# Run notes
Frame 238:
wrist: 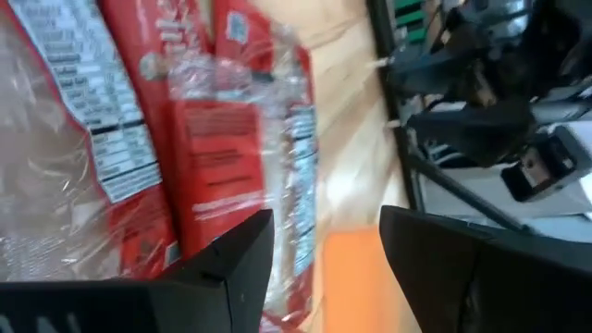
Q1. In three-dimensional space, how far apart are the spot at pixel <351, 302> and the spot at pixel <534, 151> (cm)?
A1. 20.3 centimeters

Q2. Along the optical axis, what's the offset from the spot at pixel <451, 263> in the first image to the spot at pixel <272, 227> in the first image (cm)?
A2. 4.1 centimeters

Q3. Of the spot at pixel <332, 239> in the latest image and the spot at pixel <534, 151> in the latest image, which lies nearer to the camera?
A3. the spot at pixel <534, 151> in the latest image

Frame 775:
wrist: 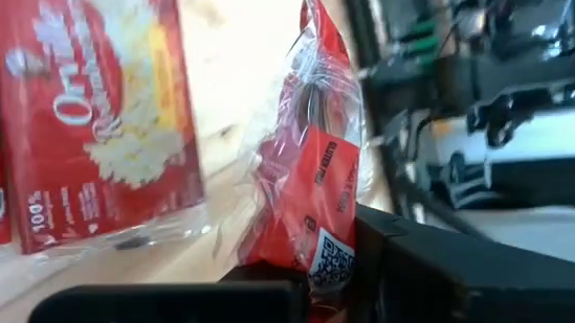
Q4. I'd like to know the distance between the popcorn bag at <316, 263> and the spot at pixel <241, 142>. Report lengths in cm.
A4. 24.7 centimeters

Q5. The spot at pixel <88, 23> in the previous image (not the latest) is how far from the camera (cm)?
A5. 11.0 centimeters

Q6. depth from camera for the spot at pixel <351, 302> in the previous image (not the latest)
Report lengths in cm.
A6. 29.2 centimeters

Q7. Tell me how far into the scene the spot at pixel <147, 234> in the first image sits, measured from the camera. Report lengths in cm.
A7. 12.7 centimeters

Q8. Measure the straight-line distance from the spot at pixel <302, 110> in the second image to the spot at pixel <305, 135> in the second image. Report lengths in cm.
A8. 0.7 centimeters

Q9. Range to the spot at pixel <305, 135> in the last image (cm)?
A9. 8.0 centimeters

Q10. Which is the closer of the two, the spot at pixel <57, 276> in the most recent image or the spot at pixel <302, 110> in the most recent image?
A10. the spot at pixel <302, 110> in the most recent image

